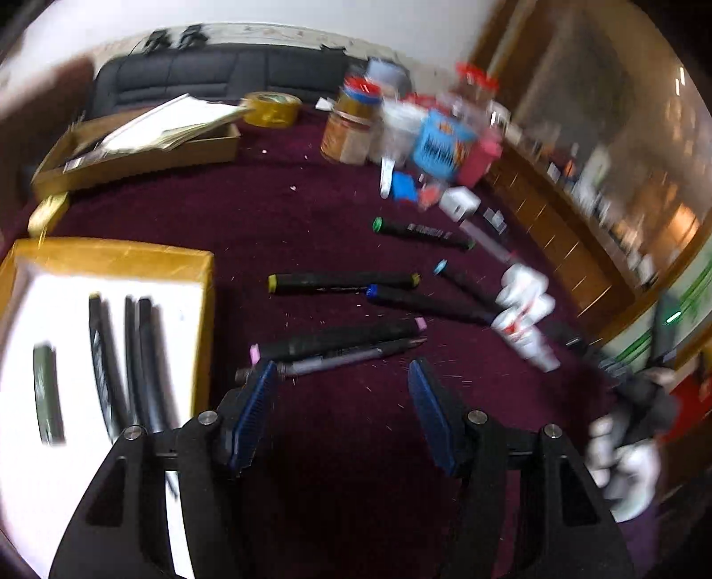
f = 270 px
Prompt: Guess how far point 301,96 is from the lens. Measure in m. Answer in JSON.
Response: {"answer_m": 1.115}

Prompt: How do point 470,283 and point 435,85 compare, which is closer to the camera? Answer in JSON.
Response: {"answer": "point 470,283"}

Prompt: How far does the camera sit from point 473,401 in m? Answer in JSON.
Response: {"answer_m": 0.208}

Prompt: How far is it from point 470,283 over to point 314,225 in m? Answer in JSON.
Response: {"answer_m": 0.183}

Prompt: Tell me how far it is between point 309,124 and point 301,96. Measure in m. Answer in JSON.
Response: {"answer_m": 0.932}

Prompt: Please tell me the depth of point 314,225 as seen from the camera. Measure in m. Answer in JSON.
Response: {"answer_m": 0.285}

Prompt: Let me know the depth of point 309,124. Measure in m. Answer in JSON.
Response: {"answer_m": 0.468}

